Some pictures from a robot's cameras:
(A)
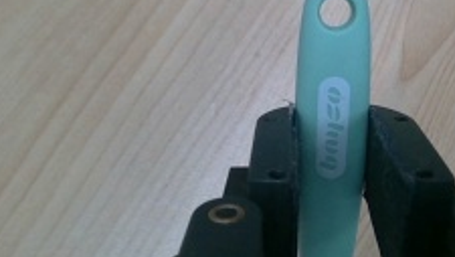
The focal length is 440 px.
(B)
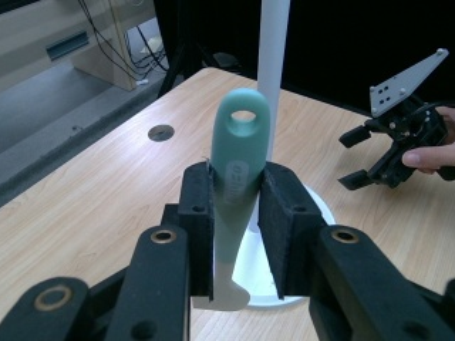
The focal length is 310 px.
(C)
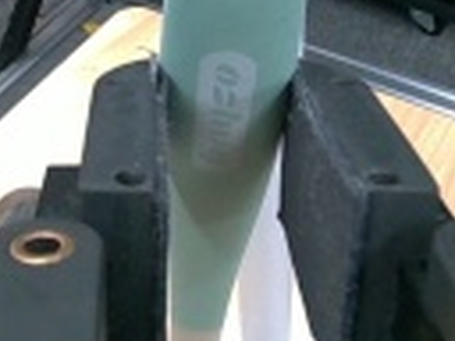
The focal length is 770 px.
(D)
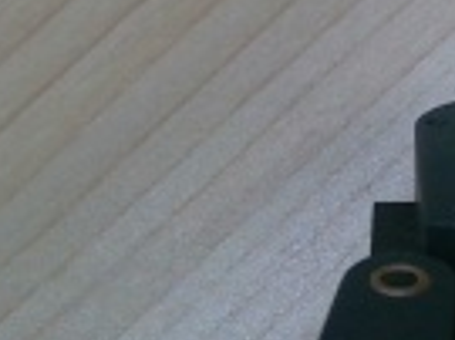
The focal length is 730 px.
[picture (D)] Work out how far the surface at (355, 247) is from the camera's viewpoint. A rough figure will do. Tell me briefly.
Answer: Approximately 12 cm.
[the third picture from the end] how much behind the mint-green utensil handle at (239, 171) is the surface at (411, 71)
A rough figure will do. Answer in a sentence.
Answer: The surface at (411, 71) is farther by 27 cm.
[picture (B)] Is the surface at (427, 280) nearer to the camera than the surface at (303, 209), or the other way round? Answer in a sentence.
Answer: Pretty sure it's the surface at (303, 209).
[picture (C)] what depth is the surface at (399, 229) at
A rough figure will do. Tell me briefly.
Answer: Roughly 8 cm from the viewpoint.
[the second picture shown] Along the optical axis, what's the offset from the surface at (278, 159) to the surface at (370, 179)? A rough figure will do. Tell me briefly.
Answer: -11 cm.
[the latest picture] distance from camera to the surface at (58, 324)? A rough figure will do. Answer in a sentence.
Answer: I'd estimate 13 cm.
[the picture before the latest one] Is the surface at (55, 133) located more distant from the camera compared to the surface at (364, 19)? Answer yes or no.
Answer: No
